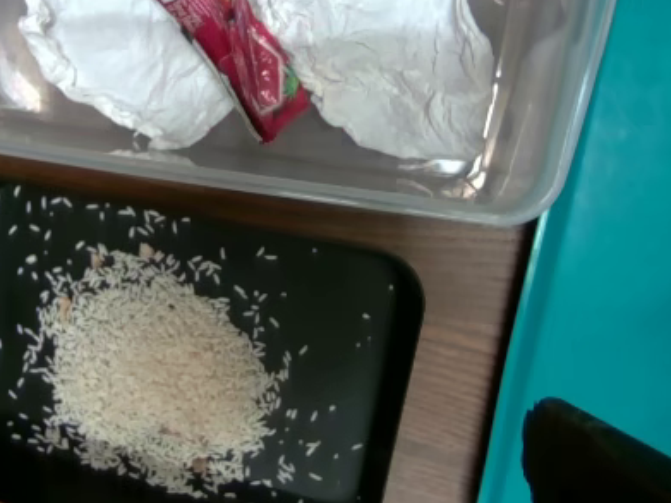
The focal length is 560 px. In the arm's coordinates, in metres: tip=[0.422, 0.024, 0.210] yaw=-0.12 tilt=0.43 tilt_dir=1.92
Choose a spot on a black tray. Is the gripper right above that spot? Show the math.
Black tray: pixel (340, 282)
Spot straight below the gripper: (336, 256)
Offset right in the picture: about 0.002 m
Offset up in the picture: about -0.015 m
Picture right, in the arm's axes = (cos(yaw), sin(yaw)) = (cos(-0.12), sin(-0.12)) = (0.993, -0.120)
Picture up, in the arm's axes = (-sin(yaw), cos(yaw)) = (0.120, 0.993)
Move = offset right * picture right + offset up * picture up = 0.002 * (0.993, -0.120) + (-0.015) * (0.120, 0.993) = (0.000, -0.015) m
Goal = tip + move = (0.422, 0.024) + (0.000, -0.015) = (0.422, 0.009) m
Distance to move = sqrt(0.000^2 + (-0.015)^2) = 0.015 m
Lined up (within 0.02 m)? 0.015 < 0.02, so yes
